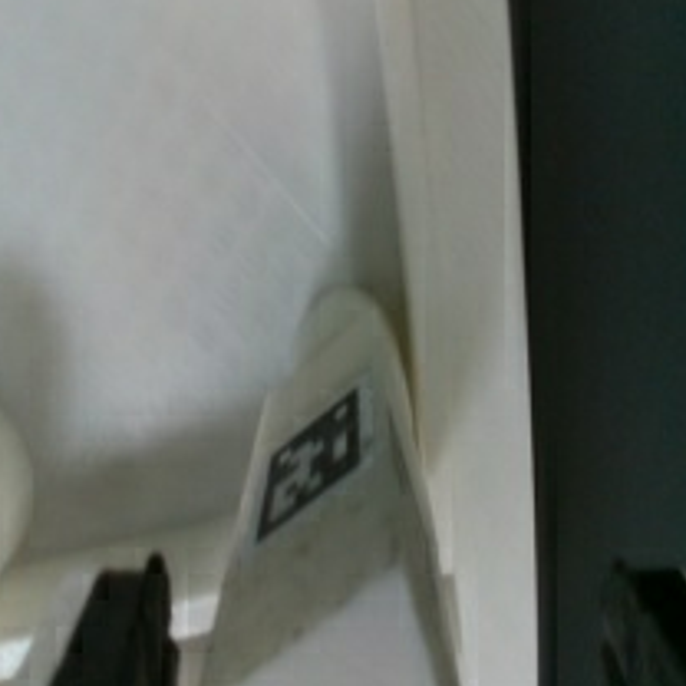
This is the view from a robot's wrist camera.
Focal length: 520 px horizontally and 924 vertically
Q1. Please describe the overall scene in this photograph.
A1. A pale, tapering object with a rounded end bears a black-and-white square-patterned marker and rests beside a long off-white edge. A plain whitish surface fills the upper left, while a dark area occupies the right side. Blurry dark shapes appear at the lower left and lower right corners.

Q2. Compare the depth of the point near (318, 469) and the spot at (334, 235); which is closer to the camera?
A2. point near (318, 469)

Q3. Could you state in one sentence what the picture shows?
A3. The picture shows a close view of a pale object carrying a black-and-white patterned marker, set against a whitish surface and a light-coloured edge with a dark area beyond it.

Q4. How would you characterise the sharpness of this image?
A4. Soft and somewhat blurry.

